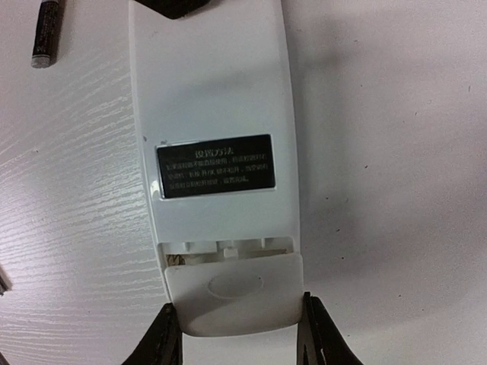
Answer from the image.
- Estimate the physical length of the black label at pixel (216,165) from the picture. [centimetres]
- I'd say 3.6 centimetres.
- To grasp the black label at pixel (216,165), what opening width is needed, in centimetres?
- Close to 1.7 centimetres.
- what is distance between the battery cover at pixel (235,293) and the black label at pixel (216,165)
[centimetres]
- About 4.5 centimetres apart.
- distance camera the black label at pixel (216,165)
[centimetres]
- 8.2 centimetres or so.
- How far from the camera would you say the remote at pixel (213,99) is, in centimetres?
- About 7.8 centimetres from the camera.
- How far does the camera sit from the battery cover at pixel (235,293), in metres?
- It's 0.086 metres away.
